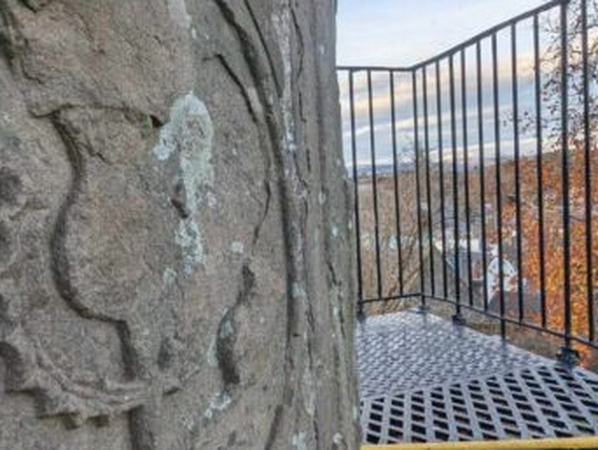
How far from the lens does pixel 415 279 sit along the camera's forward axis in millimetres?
8642

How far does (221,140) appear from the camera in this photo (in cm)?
121

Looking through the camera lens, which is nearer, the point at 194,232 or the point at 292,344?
the point at 194,232

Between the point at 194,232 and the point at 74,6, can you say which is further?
the point at 194,232

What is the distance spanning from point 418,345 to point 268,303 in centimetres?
185

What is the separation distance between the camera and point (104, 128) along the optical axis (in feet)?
3.18

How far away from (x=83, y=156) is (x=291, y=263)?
1.86 feet

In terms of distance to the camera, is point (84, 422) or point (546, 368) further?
point (546, 368)

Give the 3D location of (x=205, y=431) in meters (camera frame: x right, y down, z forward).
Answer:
(-0.16, 0.36, 1.15)

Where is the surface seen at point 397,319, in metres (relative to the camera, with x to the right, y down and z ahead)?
(0.54, 0.52, 3.59)

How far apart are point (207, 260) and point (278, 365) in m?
0.32

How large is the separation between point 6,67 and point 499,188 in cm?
253

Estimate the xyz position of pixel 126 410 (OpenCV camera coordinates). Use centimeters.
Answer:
(-26, 28, 100)

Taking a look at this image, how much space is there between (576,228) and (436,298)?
4022 millimetres

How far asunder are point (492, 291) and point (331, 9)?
5989 mm

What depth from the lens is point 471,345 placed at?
2926mm

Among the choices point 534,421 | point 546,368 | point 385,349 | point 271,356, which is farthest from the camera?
point 385,349

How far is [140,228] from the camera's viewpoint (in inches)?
40.3

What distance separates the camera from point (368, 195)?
8.13m

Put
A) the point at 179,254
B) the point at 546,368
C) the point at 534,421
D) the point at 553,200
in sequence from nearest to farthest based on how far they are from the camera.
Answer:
the point at 179,254
the point at 534,421
the point at 546,368
the point at 553,200

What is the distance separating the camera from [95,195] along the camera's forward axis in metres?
0.95

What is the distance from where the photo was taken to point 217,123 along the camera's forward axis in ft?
3.93

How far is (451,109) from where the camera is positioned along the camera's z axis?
11.0 feet
